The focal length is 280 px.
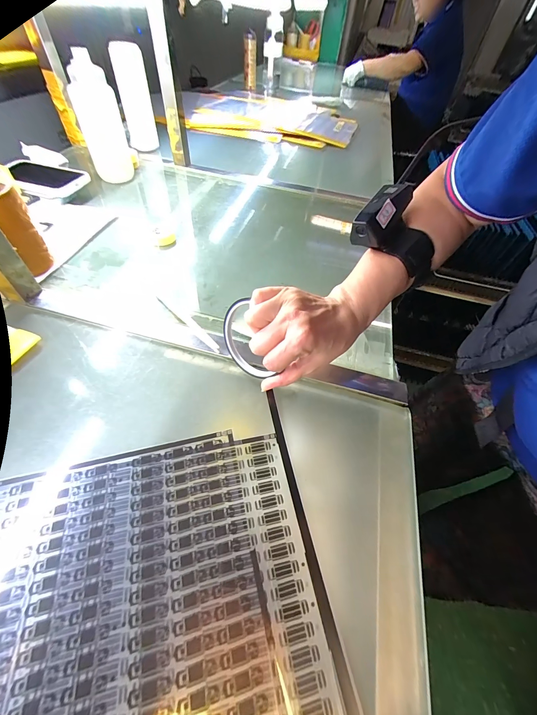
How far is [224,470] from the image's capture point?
0.252m

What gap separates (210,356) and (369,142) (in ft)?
3.749

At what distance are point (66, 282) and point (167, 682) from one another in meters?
0.442

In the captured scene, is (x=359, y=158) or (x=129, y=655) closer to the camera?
(x=129, y=655)

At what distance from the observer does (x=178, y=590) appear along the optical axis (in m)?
0.199

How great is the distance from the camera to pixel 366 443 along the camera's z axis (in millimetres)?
307

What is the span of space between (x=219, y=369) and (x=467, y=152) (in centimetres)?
31.8

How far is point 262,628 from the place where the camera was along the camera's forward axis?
0.626 ft

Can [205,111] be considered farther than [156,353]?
Yes

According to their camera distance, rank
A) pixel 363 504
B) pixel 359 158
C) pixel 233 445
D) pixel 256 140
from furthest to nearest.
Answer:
1. pixel 359 158
2. pixel 256 140
3. pixel 363 504
4. pixel 233 445

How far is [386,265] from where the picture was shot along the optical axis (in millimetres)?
281

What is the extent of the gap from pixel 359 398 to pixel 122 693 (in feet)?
0.949

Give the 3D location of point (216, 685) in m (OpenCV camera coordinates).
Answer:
(-0.033, 0.206, 0.174)

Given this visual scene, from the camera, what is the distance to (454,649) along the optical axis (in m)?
0.791

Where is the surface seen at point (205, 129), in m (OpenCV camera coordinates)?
(-0.208, -0.757, 0.916)

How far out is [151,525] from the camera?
221 mm

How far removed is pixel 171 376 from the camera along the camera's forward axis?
0.305m

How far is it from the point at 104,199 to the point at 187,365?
443mm

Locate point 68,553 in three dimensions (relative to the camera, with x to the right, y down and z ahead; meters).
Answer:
(-0.150, 0.147, 0.207)

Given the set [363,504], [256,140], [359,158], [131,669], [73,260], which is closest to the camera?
[131,669]

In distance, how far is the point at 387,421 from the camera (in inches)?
12.01

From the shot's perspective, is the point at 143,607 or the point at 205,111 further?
the point at 205,111

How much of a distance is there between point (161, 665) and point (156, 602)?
0.032 metres
